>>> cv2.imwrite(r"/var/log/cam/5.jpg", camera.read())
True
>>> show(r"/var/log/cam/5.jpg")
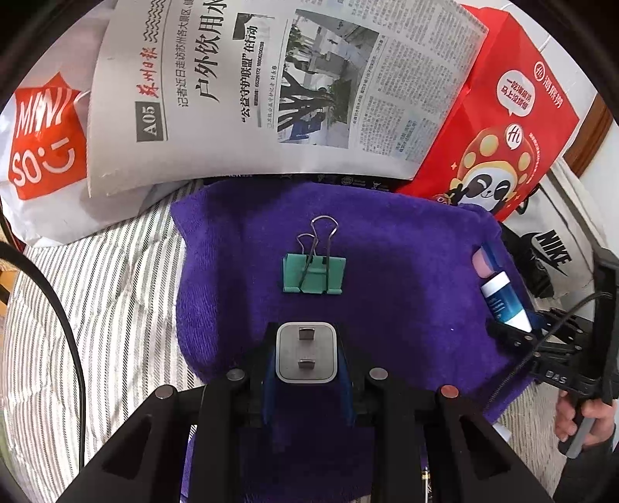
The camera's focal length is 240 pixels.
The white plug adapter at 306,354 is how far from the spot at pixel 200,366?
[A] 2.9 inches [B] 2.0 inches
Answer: [B] 2.0 inches
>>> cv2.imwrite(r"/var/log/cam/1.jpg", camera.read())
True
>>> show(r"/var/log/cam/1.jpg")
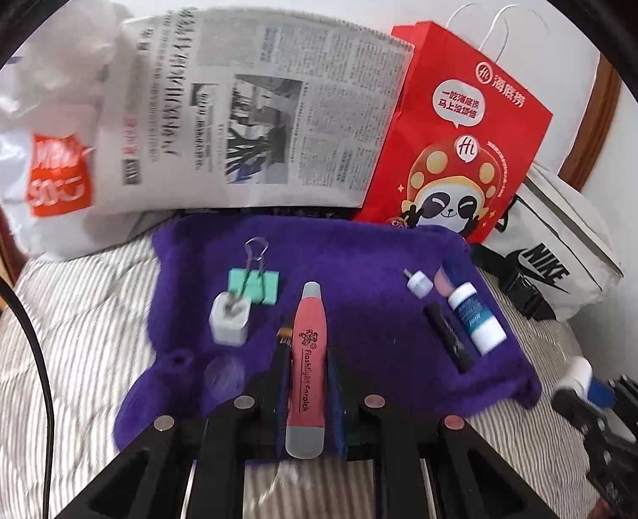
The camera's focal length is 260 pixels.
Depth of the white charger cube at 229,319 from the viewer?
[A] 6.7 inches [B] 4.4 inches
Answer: [A] 6.7 inches
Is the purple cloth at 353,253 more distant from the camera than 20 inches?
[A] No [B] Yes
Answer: [A] No
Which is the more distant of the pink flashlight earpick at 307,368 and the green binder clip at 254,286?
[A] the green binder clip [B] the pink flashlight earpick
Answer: [A] the green binder clip
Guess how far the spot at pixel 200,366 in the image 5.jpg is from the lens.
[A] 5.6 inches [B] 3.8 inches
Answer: [B] 3.8 inches
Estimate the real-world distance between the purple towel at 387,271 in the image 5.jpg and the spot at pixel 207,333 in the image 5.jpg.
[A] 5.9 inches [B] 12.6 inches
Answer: [A] 5.9 inches
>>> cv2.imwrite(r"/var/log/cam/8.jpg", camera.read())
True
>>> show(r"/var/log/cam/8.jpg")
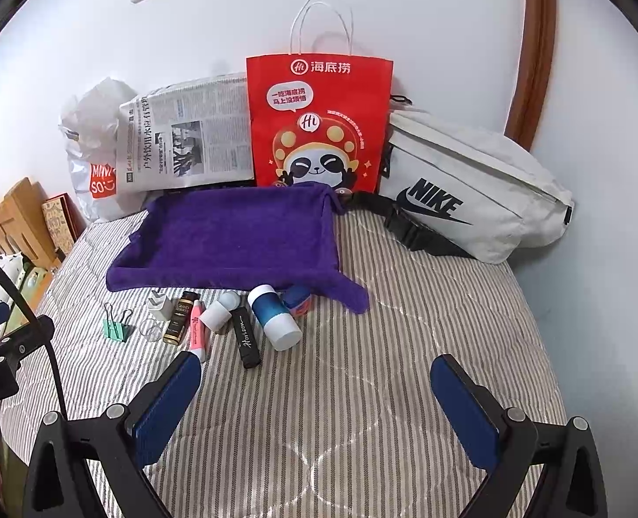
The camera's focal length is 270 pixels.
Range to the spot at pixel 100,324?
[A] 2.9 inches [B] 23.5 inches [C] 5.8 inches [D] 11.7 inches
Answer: [D] 11.7 inches
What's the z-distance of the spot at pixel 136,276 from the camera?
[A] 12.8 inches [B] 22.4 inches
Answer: [A] 12.8 inches
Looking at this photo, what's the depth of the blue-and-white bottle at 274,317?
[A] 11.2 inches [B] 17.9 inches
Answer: [A] 11.2 inches
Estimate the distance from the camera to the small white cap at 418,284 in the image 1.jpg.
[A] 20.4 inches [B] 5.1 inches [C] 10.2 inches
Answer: [C] 10.2 inches
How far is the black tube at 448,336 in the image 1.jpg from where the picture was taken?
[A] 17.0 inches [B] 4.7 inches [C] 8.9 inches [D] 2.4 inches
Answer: [C] 8.9 inches
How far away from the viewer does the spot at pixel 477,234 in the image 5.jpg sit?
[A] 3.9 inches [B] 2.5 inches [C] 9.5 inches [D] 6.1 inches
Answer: [C] 9.5 inches
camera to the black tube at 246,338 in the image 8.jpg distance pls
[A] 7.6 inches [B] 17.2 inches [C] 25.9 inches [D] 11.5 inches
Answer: [D] 11.5 inches
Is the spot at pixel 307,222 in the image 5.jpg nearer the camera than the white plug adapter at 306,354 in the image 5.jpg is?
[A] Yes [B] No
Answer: [B] No
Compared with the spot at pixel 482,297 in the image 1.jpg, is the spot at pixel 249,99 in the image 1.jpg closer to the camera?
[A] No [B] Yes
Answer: [B] Yes
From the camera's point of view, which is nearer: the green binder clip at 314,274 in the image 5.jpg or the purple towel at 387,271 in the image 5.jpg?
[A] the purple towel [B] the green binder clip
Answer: [B] the green binder clip
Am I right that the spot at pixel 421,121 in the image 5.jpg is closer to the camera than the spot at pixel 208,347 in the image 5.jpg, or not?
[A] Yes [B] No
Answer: [B] No
